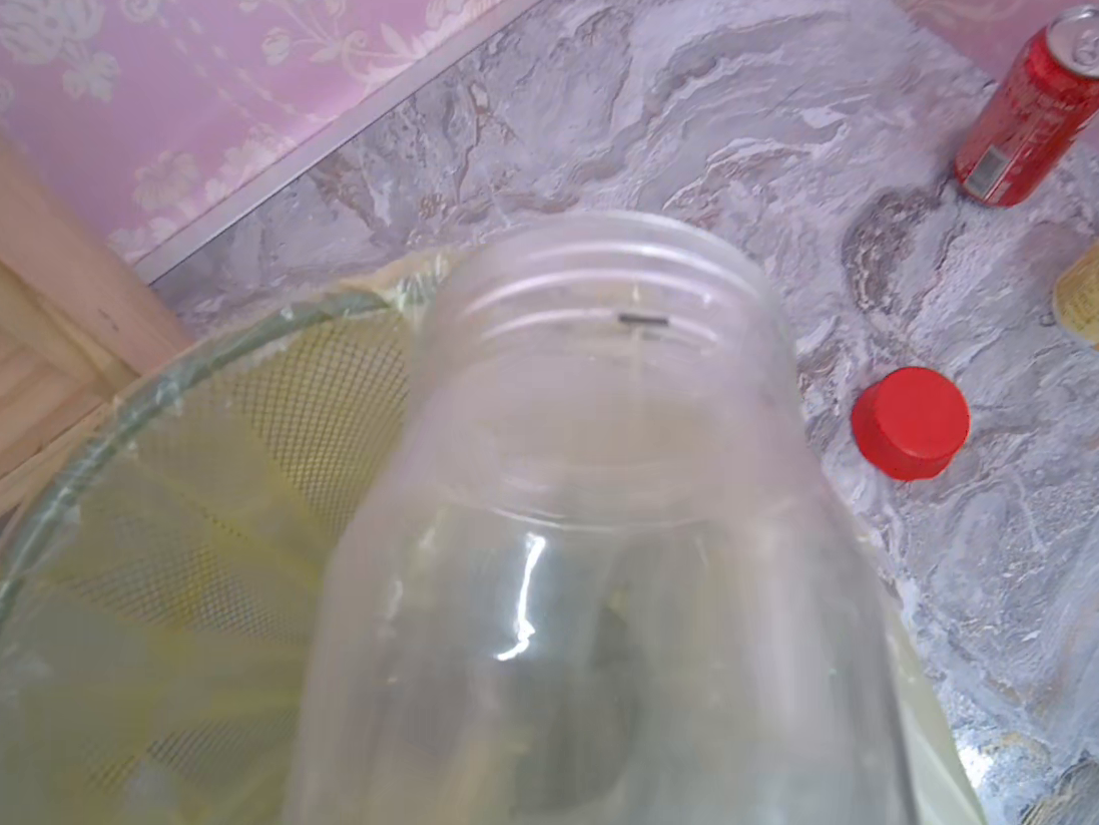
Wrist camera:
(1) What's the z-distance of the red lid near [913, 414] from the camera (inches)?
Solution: 17.8
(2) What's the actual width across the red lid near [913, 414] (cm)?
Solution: 7.4
